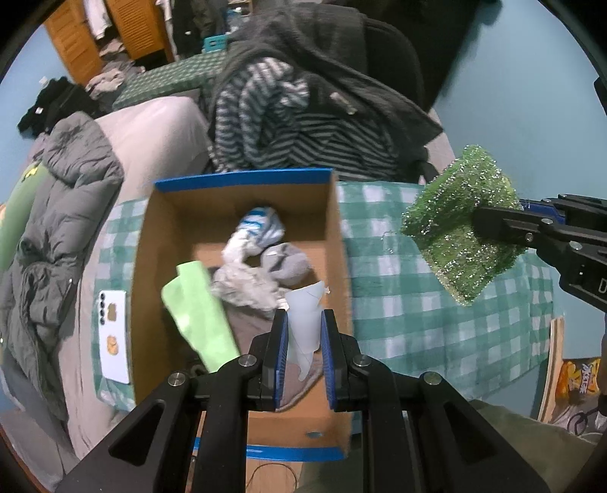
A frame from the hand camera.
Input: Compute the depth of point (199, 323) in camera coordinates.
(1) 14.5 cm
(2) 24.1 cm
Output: 2
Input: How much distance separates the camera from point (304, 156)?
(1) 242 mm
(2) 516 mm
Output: 2
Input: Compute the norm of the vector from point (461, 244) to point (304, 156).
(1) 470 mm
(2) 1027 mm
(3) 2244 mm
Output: 1
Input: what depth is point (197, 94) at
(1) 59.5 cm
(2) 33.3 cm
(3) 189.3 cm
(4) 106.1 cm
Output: 4
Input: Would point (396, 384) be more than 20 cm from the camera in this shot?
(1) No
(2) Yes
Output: 1
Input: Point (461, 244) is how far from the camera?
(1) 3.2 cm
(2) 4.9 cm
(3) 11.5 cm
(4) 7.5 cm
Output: 3
